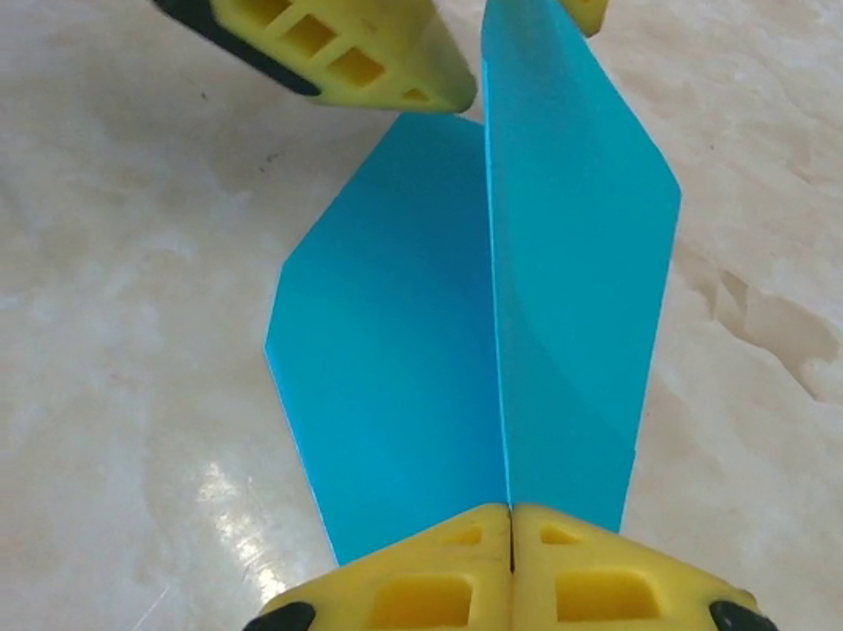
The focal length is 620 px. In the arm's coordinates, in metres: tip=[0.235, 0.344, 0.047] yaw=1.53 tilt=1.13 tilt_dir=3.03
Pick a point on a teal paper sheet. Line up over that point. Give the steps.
Teal paper sheet: at (460, 340)
Going straight down, the gripper lands at: (478, 600)
Gap right in the image ≈ -0.006 m
Gap up in the image ≈ 0.060 m
Image right, in the arm's axes = (cos(yaw), sin(yaw)) = (cos(1.53), sin(1.53)) = (0.041, 0.999)
Image up, in the arm's axes = (-sin(yaw), cos(yaw)) = (-0.999, 0.041)
Move = gap right × image right + gap up × image up = -0.006 × (0.041, 0.999) + 0.060 × (-0.999, 0.041) = (-0.060, -0.004) m
New position = tip + move = (0.235, 0.344) + (-0.060, -0.004) = (0.175, 0.340) m
Distance to move = √((-0.060)² + (-0.004)²) = 0.060 m
Already lined up (within 0.02 m)? 0.060 ≥ 0.02, so no
